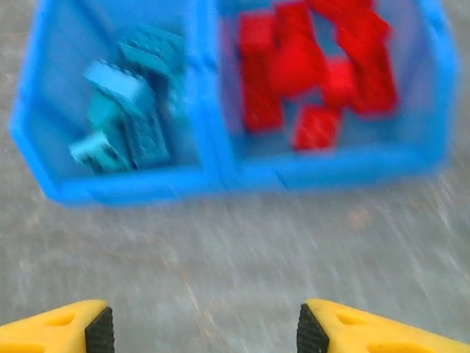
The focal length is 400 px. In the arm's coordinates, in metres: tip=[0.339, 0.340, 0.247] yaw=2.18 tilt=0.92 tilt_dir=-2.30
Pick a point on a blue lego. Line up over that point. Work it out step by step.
Blue lego: at (129, 89)
Spot straight below the gripper: (294, 339)
Error right in the picture: about -0.119 m
Error up in the picture: about 0.202 m
Picture right, in the arm's axes = (cos(yaw), sin(yaw)) = (cos(2.18), sin(2.18)) = (-0.572, 0.820)
Picture up, in the arm's axes = (-sin(yaw), cos(yaw)) = (-0.820, -0.572)
Move = error right * picture right + error up * picture up = -0.119 * (-0.572, 0.820) + 0.202 * (-0.820, -0.572) = (-0.098, -0.213) m
New position = tip + move = (0.339, 0.340) + (-0.098, -0.213) = (0.241, 0.127) m
Length of the move = sqrt((-0.098)^2 + (-0.213)^2) = 0.234 m
Lined up to begin with (within 0.02 m)? 0.234 >= 0.02, so no
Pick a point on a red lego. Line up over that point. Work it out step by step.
Red lego: at (317, 128)
Spot straight below the gripper: (294, 339)
Error right in the picture: about 0.036 m
Error up in the picture: about 0.162 m
Picture right, in the arm's axes = (cos(yaw), sin(yaw)) = (cos(2.18), sin(2.18)) = (-0.572, 0.820)
Picture up, in the arm's axes = (-sin(yaw), cos(yaw)) = (-0.820, -0.572)
Move = error right * picture right + error up * picture up = 0.036 * (-0.572, 0.820) + 0.162 * (-0.820, -0.572) = (-0.153, -0.063) m
New position = tip + move = (0.339, 0.340) + (-0.153, -0.063) = (0.186, 0.277) m
Length of the move = sqrt((-0.153)^2 + (-0.063)^2) = 0.165 m
Lined up to begin with (within 0.02 m)? 0.165 >= 0.02, so no
